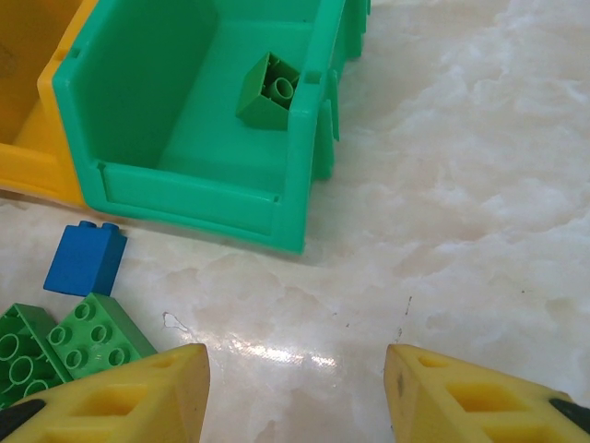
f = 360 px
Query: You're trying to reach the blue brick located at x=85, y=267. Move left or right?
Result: From what I can see, left.
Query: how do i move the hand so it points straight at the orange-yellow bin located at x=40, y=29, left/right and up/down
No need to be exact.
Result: It needs 18 centimeters to the left and 9 centimeters up.
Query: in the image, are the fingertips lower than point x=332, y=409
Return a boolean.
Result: False.
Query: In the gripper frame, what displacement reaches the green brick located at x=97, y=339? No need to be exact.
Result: In the end effector's own frame, reaching the green brick located at x=97, y=339 takes a move of 10 centimeters to the left, 6 centimeters down and 7 centimeters forward.
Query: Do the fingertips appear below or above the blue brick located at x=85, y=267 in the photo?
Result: In the photo, the fingertips are below the blue brick located at x=85, y=267.
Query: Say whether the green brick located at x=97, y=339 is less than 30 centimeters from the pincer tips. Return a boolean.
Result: True
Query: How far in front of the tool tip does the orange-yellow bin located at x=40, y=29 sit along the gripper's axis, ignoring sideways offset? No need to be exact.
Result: Close to 23 centimeters.
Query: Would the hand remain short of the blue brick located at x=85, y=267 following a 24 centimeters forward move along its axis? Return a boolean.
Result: False
